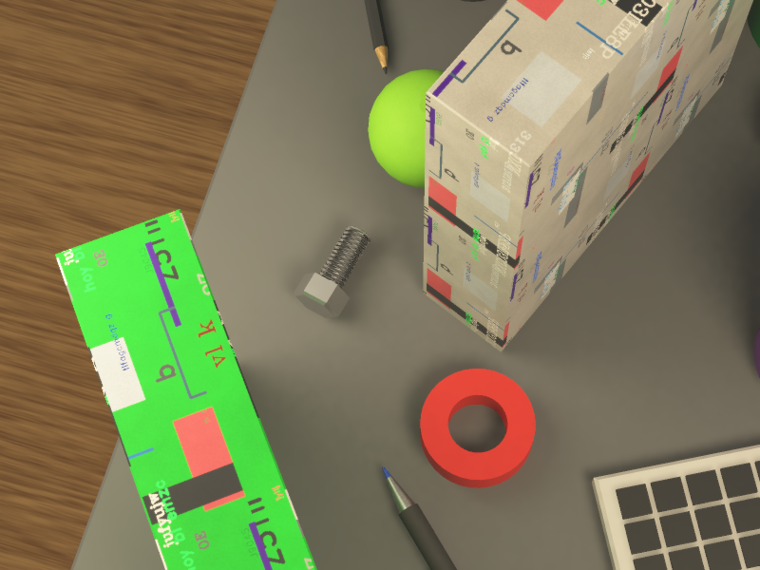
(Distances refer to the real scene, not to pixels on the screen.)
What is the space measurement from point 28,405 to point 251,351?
0.777 m

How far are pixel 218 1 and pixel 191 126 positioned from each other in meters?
0.145

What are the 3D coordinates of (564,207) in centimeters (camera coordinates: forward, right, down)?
(86.6, 9.0, -3.8)

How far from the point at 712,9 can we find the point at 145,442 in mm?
348

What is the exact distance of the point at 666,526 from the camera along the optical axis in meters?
0.933

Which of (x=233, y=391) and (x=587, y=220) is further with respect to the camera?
(x=587, y=220)

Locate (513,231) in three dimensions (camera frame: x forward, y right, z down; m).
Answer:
(0.815, 0.061, -0.025)

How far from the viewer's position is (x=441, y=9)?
1.056 metres

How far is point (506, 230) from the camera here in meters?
0.820

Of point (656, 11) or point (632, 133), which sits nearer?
point (656, 11)

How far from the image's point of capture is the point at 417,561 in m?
0.946

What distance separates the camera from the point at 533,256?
880 mm

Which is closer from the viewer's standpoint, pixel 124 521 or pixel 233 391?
pixel 233 391

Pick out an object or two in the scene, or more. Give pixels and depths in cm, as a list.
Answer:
- box (555, 140): 74.9 cm

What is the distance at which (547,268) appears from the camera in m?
0.936

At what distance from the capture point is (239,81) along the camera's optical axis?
1.824 meters

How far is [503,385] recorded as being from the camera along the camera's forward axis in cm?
95.8

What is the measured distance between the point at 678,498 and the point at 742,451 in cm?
4.4
